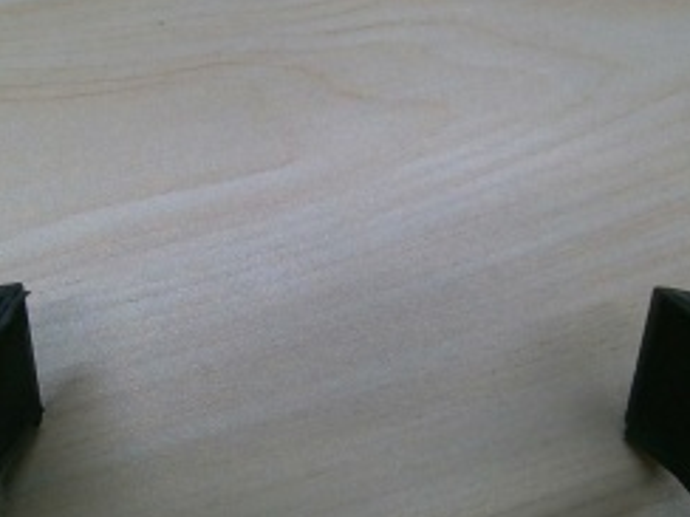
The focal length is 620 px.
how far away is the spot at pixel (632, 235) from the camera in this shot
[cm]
12.0cm
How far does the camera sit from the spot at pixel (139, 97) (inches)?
4.9in
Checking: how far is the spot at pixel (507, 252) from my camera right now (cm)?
11.5cm
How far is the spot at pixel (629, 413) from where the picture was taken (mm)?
101mm
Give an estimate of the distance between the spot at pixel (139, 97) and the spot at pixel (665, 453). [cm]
11.3cm
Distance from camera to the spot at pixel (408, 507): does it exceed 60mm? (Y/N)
Y
